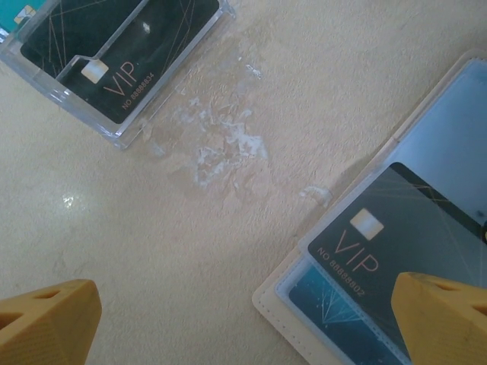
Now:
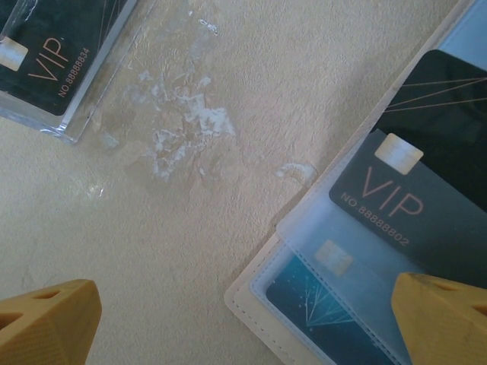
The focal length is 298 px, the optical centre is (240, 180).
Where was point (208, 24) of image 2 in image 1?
[254, 69]
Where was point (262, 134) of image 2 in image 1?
[290, 161]
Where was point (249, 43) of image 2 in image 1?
[286, 89]
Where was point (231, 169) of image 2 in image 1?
[262, 186]
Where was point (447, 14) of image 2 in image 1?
[438, 90]
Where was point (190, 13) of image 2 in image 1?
[239, 58]
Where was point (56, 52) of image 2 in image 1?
[129, 73]
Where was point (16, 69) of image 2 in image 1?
[95, 82]
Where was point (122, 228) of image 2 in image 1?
[159, 226]
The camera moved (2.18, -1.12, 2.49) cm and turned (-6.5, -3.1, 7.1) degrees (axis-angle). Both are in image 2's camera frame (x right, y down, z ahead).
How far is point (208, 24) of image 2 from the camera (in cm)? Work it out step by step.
Same point in image 1: (254, 69)
Lens distortion: small
With the camera's turn undone = (254, 69) rotated by (6.5, 3.1, -7.1) degrees = (255, 26)
Shift in x = 255 - 208 = 47 px
Pixels from centre = 255 - 240 = 15 px
Depth = (focal length * move right - pixels from centre * move ahead) / shift = (298 * 2.18 - 15 * 2.49) / 47 = (649.64 - 37.35) / 47 = 612.29 / 47 = 13.0 cm
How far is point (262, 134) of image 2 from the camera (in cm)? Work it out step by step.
Same point in image 1: (290, 161)
Lens distortion: small
With the camera's turn undone = (290, 161) rotated by (6.5, 3.1, -7.1) degrees = (303, 119)
Shift in x = 303 - 262 = 41 px
Pixels from centre = 303 - 240 = 63 px
Depth = (focal length * move right - pixels from centre * move ahead) / shift = (298 * 2.18 - 63 * 2.49) / 41 = (649.64 - 156.87) / 41 = 492.77 / 41 = 12.0 cm
